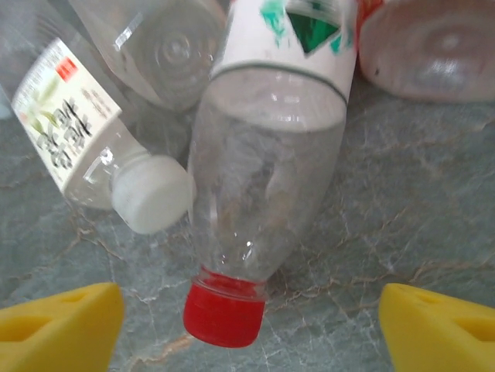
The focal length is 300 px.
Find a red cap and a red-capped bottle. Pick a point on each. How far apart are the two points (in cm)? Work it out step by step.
Red cap: at (225, 312), depth: about 11.0 cm
Red-capped bottle: at (263, 163), depth: about 11.3 cm
Offset across the image: about 5.6 cm
Depth offset = 11.3 - 11.0 = 0.3 cm
Distance = sqrt(offset across the image^2 + depth offset^2) = sqrt(5.6^2 + 0.3^2) = 5.6 cm
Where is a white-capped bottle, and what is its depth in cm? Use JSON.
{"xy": [73, 125], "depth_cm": 15.9}
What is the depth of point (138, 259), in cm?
18.5
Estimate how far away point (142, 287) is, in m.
0.179
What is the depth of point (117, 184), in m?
0.145
